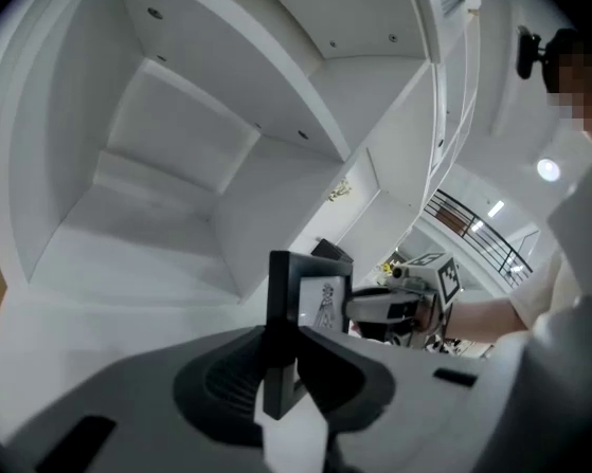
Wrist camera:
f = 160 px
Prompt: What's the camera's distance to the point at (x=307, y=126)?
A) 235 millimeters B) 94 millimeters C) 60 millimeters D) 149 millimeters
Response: D) 149 millimeters

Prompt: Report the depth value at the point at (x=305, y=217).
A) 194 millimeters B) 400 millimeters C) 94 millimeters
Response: A) 194 millimeters

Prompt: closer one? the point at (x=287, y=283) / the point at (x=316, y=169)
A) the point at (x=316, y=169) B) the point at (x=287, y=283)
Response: B) the point at (x=287, y=283)

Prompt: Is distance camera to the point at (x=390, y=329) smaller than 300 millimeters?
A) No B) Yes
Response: B) Yes

